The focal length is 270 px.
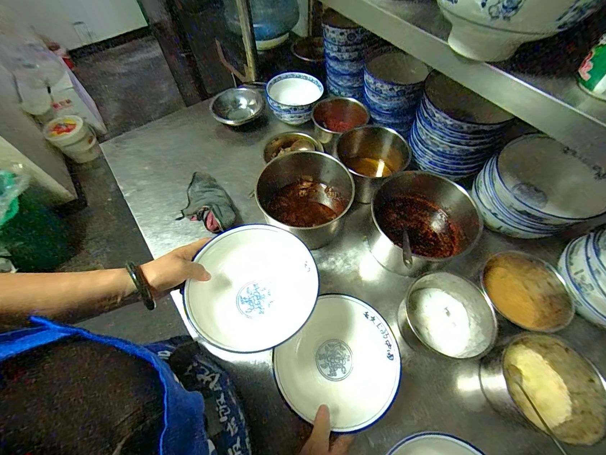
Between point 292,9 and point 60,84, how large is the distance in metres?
1.800

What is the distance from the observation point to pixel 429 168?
64.4 cm

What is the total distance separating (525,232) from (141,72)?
2584 mm

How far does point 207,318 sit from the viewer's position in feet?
1.511

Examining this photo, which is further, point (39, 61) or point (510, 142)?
point (39, 61)

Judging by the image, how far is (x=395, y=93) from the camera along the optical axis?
63.9cm

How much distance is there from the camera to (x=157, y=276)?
1.227 feet

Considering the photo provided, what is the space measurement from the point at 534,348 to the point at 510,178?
339 mm

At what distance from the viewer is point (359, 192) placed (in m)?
0.667

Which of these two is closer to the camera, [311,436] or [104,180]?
[311,436]

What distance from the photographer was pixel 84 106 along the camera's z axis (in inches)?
69.45

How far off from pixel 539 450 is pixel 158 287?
0.728m

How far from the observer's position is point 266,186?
0.680 metres

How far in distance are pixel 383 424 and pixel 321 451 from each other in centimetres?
16.8

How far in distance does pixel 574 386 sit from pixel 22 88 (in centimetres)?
275.6

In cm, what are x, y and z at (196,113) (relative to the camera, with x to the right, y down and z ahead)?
(-34.0, -36.4, 87.0)

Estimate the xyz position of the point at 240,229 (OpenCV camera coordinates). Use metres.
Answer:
(-0.105, 0.003, 0.456)

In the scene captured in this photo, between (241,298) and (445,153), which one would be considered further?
(445,153)

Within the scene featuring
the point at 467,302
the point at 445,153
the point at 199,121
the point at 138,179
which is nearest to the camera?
the point at 467,302

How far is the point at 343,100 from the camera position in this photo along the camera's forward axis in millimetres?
759

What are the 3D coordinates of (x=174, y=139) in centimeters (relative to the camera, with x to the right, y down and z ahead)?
(-38.9, -26.7, 82.8)

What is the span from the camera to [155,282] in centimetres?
37.2

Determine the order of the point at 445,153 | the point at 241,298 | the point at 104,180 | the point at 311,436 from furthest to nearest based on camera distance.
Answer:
1. the point at 104,180
2. the point at 445,153
3. the point at 241,298
4. the point at 311,436
